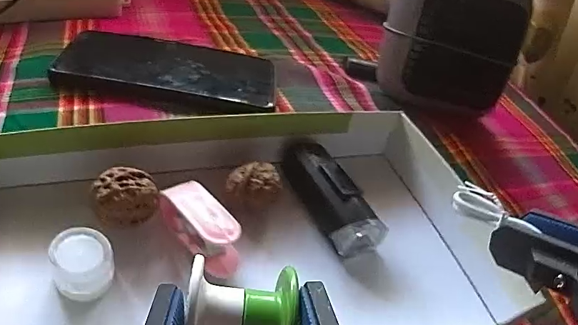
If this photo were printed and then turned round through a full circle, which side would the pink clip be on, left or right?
Left.
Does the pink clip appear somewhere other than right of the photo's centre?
Yes.
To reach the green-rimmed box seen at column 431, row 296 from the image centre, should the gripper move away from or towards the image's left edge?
Away from.
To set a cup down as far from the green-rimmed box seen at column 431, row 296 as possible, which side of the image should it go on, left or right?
Left.
